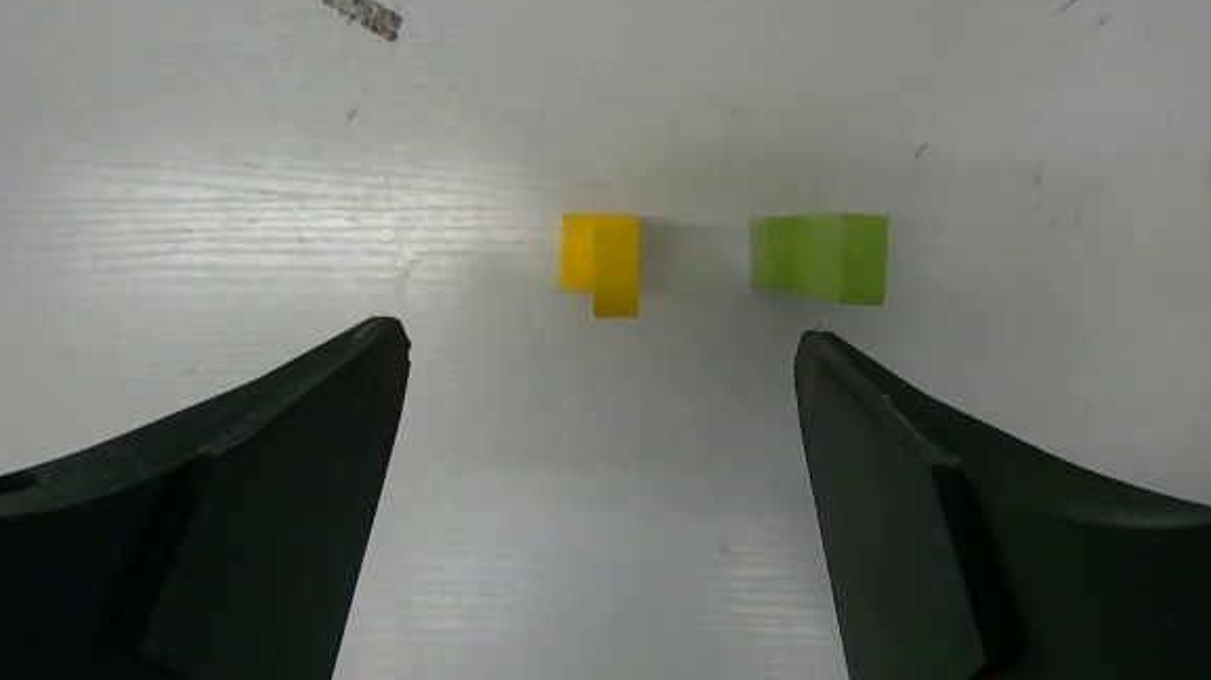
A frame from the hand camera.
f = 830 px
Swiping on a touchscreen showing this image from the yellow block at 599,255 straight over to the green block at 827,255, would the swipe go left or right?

right

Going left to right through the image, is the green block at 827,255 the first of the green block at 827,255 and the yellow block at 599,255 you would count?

no

